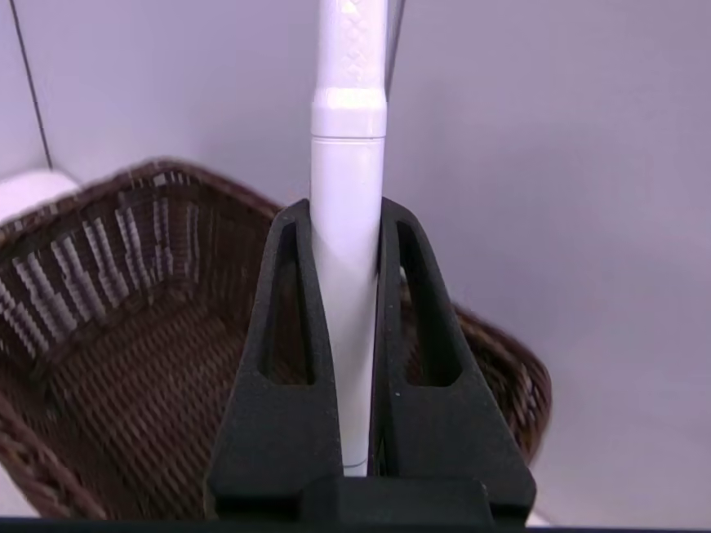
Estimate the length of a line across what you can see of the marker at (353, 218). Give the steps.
Real size ~ 1.4 cm
Opposite edges: (310, 217), (380, 220)
Size in pixels = sqrt((380 - 310)**2 + (220 - 217)**2) = 70 px
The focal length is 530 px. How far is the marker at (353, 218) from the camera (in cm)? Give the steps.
Depth = focal length * real size / size in pixels = 530 * 1.4 / 70 = 10.6 cm
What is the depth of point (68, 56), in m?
0.459
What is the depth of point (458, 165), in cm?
24.7
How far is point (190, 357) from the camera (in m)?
0.363
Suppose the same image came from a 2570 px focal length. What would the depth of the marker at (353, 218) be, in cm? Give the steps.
Depth = focal length * real size / size in pixels = 2570 * 1.4 / 70 = 51.4 cm
